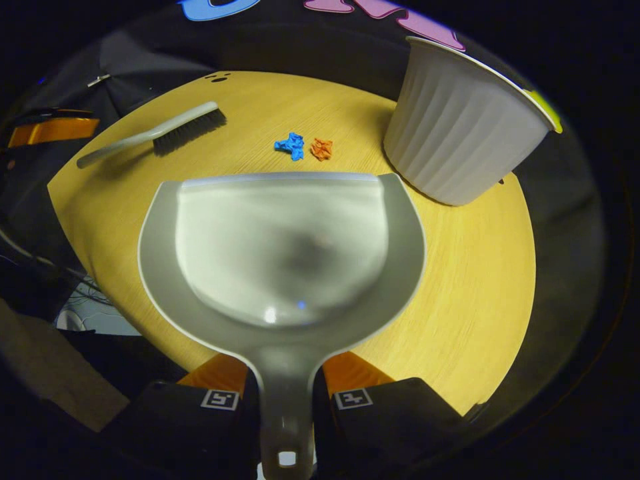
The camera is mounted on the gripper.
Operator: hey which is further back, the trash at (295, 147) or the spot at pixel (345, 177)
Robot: the trash at (295, 147)
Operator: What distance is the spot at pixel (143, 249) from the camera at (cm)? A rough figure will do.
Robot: approx. 11 cm
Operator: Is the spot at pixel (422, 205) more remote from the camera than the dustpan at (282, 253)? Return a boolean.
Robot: true
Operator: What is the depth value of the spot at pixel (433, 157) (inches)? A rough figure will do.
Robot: approx. 9 in
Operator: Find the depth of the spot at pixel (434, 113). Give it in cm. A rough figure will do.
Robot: approx. 17 cm
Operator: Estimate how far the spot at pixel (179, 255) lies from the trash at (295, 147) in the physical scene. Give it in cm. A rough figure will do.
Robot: approx. 22 cm
